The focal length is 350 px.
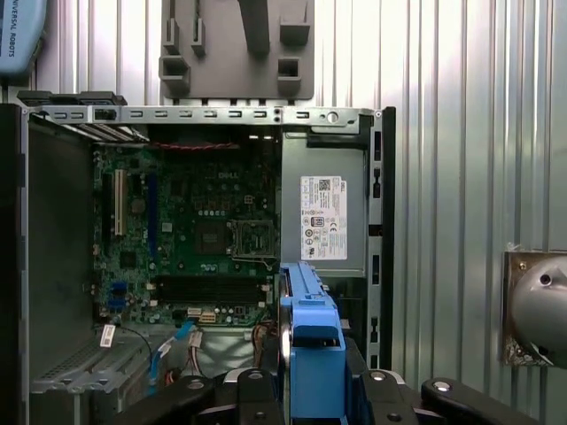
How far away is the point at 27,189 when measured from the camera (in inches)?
12.44

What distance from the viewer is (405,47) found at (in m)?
0.48

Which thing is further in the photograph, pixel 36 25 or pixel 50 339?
pixel 36 25

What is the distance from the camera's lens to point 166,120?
30.8cm

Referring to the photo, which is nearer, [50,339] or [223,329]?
[50,339]

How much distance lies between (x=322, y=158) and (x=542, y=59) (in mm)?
403

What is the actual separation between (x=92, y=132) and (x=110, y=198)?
0.302ft

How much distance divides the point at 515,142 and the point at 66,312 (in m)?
0.63

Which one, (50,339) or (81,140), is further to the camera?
(81,140)

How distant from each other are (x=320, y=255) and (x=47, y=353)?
1.009ft

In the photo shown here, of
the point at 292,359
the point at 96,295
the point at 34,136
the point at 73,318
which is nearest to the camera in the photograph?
the point at 292,359

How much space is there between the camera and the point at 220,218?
463mm

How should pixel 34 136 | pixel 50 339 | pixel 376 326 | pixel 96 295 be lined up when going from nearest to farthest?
pixel 376 326, pixel 34 136, pixel 50 339, pixel 96 295

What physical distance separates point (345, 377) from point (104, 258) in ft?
1.40

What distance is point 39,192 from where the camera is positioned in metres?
0.36

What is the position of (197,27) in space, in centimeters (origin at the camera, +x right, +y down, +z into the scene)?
(-11.4, -25.0, 45.7)

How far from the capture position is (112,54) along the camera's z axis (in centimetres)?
48.2

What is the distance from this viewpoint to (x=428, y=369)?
488 millimetres

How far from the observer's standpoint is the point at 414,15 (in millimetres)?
485

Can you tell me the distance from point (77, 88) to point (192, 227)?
25.6 cm

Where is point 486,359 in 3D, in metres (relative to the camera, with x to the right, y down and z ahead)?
(0.286, 0.201, 0.487)

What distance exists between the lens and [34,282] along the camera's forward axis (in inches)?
13.74

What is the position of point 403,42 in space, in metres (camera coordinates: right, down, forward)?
(0.167, -0.245, 0.485)
